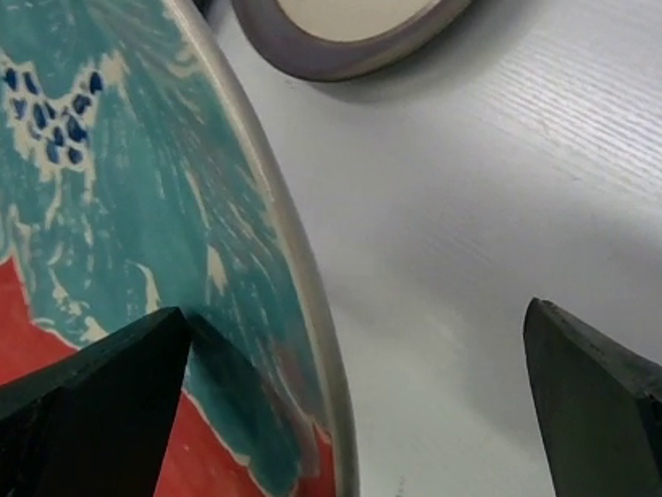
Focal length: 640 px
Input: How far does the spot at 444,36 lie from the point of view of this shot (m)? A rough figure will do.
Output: 0.34 m.
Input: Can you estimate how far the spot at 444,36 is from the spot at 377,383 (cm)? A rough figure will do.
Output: 20 cm.
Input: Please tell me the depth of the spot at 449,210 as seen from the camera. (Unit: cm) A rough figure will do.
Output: 34 cm.
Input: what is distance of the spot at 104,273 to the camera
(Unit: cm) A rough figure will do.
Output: 16 cm.
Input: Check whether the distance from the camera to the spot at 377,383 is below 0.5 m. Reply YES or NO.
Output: YES.
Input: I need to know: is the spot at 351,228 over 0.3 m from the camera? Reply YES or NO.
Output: YES.
